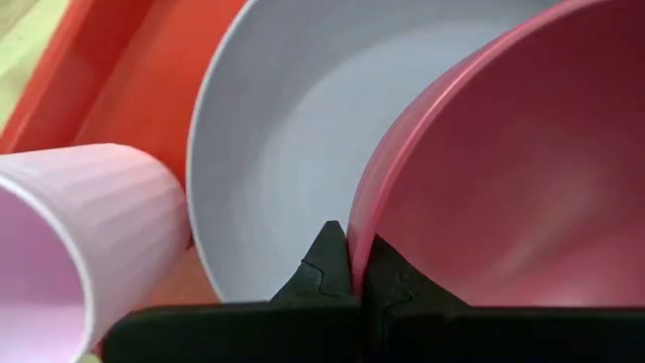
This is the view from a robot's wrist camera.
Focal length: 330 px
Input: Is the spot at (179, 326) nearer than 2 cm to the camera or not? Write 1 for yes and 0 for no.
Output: 0
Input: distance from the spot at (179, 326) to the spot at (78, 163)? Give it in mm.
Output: 134 mm
